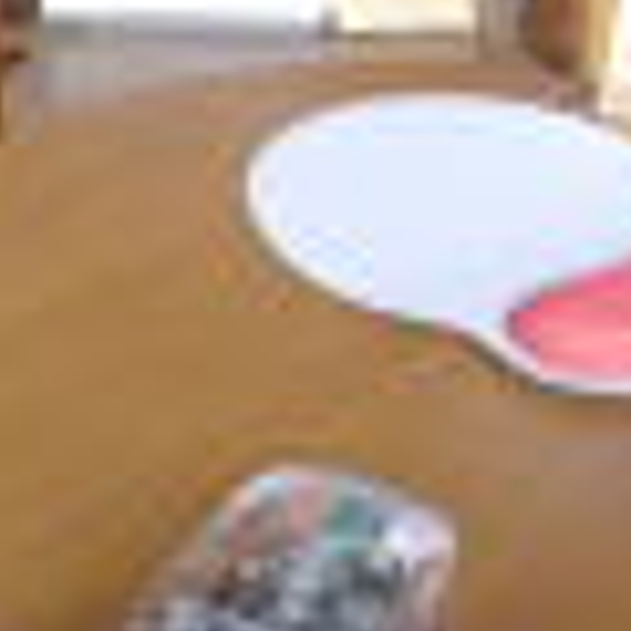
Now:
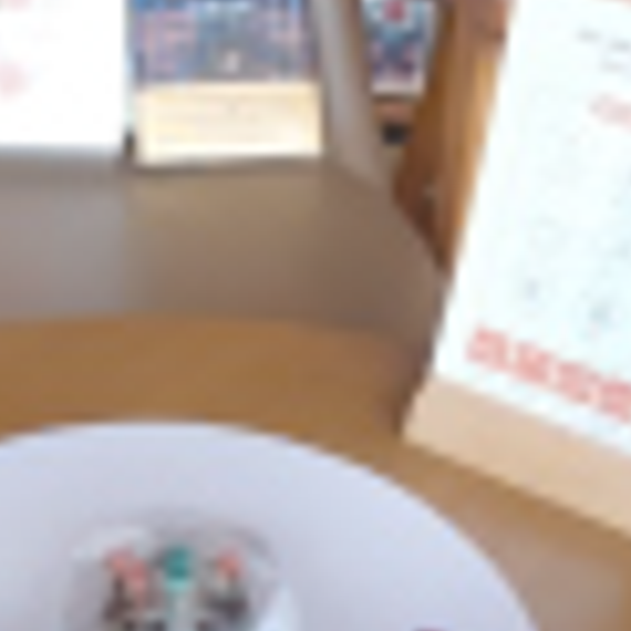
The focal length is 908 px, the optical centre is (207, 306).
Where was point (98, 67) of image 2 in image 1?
out of view
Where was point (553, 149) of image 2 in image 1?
out of view
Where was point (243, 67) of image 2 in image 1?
out of view
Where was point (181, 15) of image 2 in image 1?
out of view
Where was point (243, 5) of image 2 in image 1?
out of view
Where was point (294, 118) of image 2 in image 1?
out of view
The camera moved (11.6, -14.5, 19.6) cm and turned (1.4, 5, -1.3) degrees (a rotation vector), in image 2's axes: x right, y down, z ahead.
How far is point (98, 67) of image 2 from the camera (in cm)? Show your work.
Match in image 1: out of view, so can't triangulate
Estimated depth ≈ 73.6 cm
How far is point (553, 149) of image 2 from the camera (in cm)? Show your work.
Match in image 1: out of view, so can't triangulate
Estimated depth ≈ 26.0 cm
